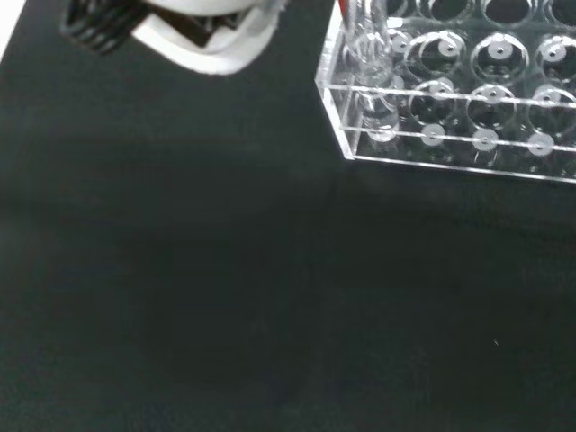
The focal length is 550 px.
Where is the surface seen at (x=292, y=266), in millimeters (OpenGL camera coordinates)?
(1, -25, -269)

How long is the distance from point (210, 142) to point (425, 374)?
0.163 m

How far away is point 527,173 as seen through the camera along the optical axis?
0.254 meters

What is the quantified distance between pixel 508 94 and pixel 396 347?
0.395 feet

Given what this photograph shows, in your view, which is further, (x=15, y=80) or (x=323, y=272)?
(x=15, y=80)

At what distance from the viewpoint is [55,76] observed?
1.137 ft

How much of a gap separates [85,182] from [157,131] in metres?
0.050

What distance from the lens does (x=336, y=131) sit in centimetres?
25.1

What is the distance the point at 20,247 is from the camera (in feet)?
1.029

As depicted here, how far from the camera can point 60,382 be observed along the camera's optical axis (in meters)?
0.282

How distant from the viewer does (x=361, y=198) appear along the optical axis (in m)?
0.271

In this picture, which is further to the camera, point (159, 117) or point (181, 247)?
point (159, 117)

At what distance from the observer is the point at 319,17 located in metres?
0.310

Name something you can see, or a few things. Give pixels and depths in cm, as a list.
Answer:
- rack (476, 116): 25.6 cm
- tube (372, 56): 22.2 cm

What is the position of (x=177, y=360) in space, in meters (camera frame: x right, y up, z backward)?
(-0.055, -0.070, -0.270)

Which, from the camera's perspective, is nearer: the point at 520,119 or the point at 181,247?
the point at 520,119

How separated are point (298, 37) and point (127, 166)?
121 millimetres

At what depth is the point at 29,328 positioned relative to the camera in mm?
296
